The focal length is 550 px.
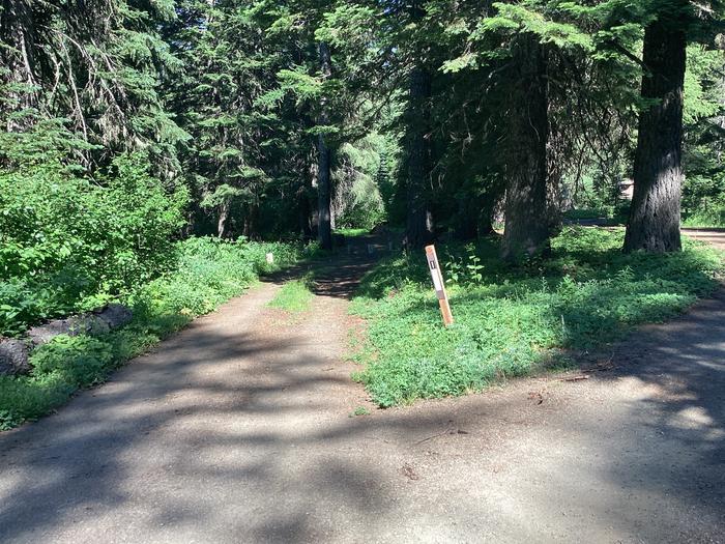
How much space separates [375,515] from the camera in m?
3.65

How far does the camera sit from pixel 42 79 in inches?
623

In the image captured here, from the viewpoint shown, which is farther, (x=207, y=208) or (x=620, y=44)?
(x=207, y=208)

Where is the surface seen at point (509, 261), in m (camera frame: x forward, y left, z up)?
(12.25, -3.25, 0.23)

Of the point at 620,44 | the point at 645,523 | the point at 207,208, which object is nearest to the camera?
the point at 645,523

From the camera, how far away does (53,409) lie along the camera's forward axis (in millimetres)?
6219

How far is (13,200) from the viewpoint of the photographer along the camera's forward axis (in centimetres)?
903

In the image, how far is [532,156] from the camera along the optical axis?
1208cm

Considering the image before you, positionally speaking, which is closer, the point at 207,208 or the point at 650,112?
the point at 650,112

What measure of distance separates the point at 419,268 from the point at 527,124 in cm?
465

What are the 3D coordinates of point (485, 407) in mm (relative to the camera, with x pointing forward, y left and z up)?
(5395, -1199, -1326)

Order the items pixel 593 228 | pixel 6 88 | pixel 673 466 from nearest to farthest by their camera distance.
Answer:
pixel 673 466 < pixel 6 88 < pixel 593 228

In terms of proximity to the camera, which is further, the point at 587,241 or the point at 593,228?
the point at 593,228

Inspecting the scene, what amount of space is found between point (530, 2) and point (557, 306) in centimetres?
464

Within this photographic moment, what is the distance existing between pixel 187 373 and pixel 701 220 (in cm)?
3046

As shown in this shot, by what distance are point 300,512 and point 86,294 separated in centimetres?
811

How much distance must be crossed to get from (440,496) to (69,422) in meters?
4.20

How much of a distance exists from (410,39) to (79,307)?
25.7ft

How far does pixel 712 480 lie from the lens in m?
3.72

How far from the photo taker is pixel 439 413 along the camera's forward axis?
541 cm

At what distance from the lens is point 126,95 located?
17.4 m

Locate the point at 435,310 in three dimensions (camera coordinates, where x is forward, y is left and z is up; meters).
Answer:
(9.31, -1.23, -0.65)

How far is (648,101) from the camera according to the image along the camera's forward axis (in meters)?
9.13
